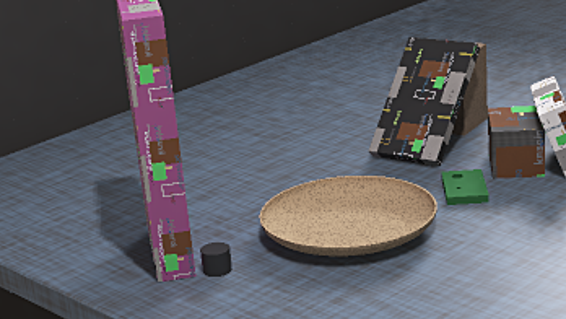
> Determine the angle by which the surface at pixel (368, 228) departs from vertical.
roughly 90°
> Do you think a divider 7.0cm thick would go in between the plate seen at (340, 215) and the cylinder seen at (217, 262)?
no
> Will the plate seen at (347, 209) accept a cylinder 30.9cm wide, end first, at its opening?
no
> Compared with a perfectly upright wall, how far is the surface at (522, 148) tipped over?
roughly 0°
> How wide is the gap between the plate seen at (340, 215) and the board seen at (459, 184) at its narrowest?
roughly 2.7cm
